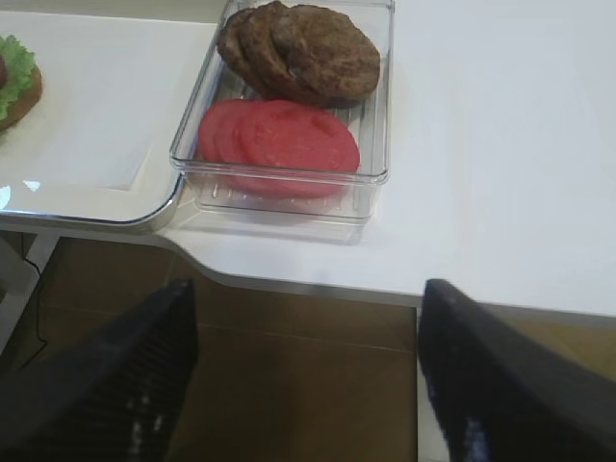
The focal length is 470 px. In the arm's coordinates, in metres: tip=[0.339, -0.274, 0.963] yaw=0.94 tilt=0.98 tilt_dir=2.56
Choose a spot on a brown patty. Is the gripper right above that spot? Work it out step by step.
Brown patty: at (20, 108)
Going straight down, the gripper lands at: (324, 426)
Error right in the image ~ -0.228 m
Error up in the image ~ 0.224 m
Image right, in the arm's axes = (cos(yaw), sin(yaw)) = (cos(0.94), sin(0.94)) = (0.590, 0.808)
Image up, in the arm's axes = (-sin(yaw), cos(yaw)) = (-0.808, 0.590)
Move = error right * image right + error up * image up = -0.228 * (0.590, 0.808) + 0.224 * (-0.808, 0.590) = (-0.316, -0.052) m
New position = tip + move = (0.339, -0.274) + (-0.316, -0.052) = (0.023, -0.326) m
Distance to move = sqrt((-0.316)**2 + (-0.052)**2) = 0.320 m
Lined up (within 0.02 m)? 0.320 >= 0.02, so no
